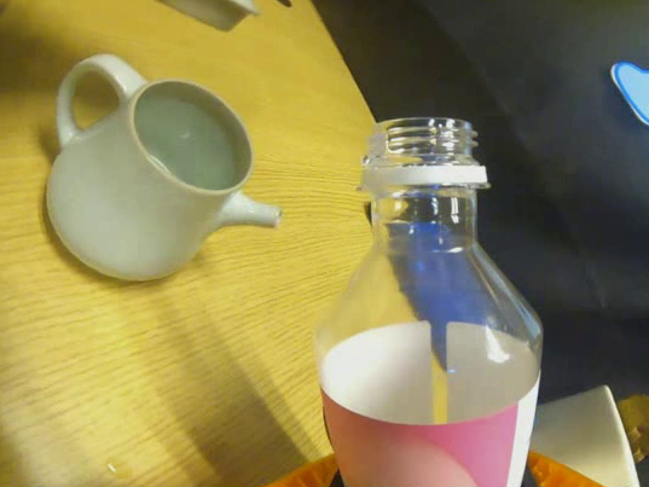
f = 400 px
> Along the optical axis, what's the offset from the spot at [258, 276] to the spot at [630, 355]? Measure in mm.
My estimate is 143 mm.
> Report the depth difference of the spot at [549, 354] with respect to the spot at [377, 387]. Measure in mm.
Around 394 mm, I think.
> How far back from the lens is the spot at [602, 380]? Measure in mm.
It's roughly 422 mm from the lens.
